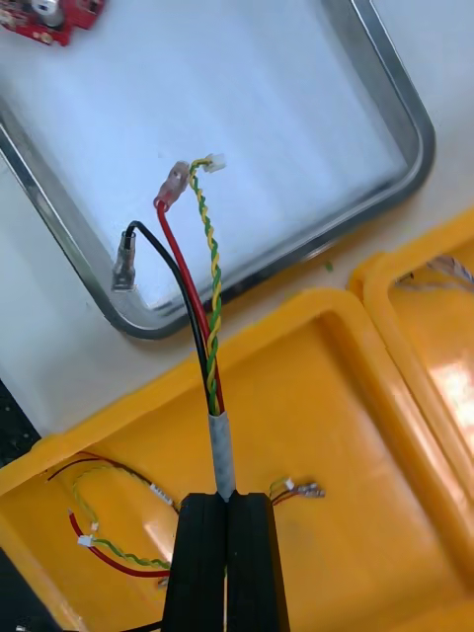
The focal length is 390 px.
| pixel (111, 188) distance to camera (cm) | 29 |
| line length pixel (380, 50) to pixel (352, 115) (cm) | 4 |
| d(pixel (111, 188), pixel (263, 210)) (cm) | 12 |
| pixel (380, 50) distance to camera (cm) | 24 |
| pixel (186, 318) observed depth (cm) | 29 |
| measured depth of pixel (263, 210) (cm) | 29 |
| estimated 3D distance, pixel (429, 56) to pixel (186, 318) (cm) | 25 |
